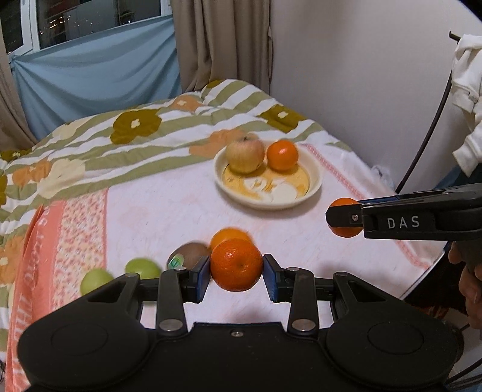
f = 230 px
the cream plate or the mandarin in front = the mandarin
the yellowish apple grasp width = 7.4 cm
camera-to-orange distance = 40.2 cm
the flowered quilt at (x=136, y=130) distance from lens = 88.0 cm
